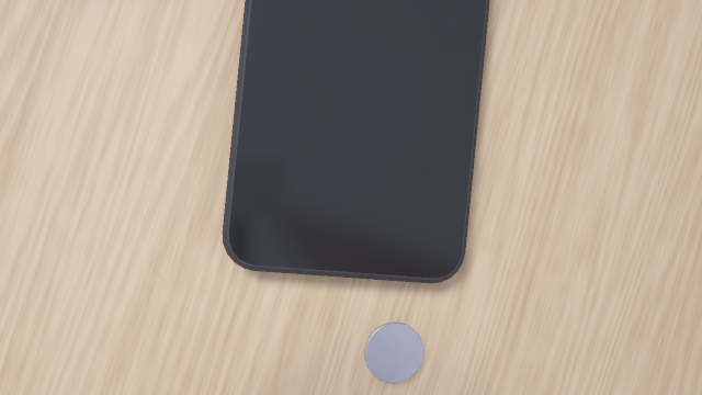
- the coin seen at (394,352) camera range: 18.4 centimeters
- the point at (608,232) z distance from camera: 20.0 centimeters
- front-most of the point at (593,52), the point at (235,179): the point at (235,179)
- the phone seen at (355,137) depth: 17.4 centimeters
